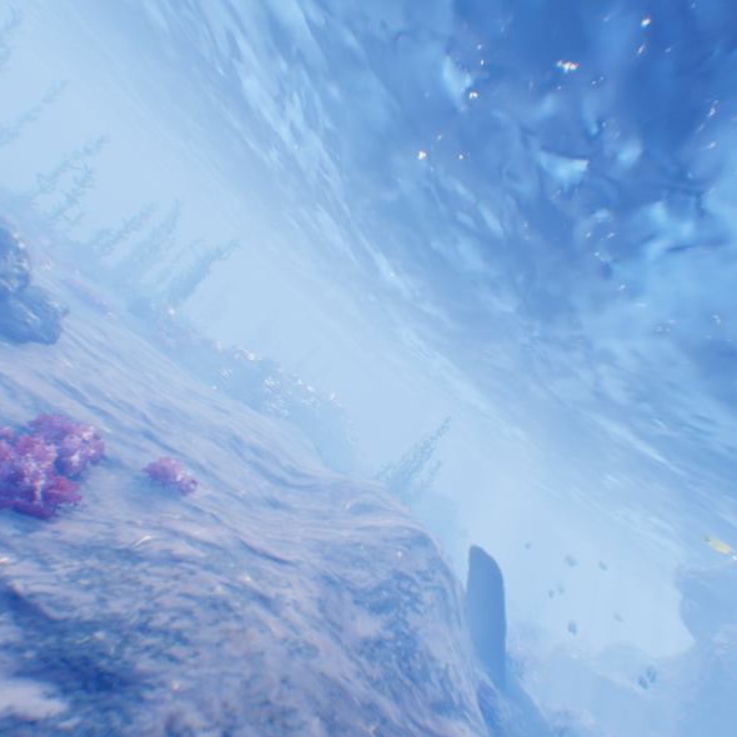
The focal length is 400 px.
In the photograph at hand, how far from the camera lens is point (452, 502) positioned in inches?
1470

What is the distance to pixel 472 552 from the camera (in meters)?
14.4

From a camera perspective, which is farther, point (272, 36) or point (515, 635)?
point (515, 635)

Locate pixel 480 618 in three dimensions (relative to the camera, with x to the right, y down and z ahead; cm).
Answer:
(421, 943, 1474)

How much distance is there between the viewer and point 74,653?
3905mm

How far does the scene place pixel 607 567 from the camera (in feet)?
200

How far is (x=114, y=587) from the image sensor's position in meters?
5.00

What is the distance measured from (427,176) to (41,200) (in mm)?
45607

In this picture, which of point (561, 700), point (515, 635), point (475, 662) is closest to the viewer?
point (475, 662)

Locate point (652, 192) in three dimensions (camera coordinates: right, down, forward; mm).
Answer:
(6469, -3982, 9171)

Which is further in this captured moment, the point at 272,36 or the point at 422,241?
the point at 422,241

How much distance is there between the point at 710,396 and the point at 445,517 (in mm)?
26563

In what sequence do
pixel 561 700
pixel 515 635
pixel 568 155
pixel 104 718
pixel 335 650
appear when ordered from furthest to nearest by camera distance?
pixel 515 635
pixel 561 700
pixel 568 155
pixel 335 650
pixel 104 718

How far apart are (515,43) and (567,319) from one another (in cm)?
961

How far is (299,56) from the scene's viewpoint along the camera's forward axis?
47.7ft

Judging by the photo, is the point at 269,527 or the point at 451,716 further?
the point at 269,527

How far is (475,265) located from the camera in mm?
17262

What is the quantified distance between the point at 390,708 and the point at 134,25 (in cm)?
3247

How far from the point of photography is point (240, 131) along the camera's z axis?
24.4m

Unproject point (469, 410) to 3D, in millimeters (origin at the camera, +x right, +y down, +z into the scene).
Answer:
(10422, 4371, 41197)

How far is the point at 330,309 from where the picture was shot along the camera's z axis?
51.5m

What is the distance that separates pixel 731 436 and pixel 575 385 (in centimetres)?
634

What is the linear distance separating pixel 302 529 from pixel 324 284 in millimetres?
34410
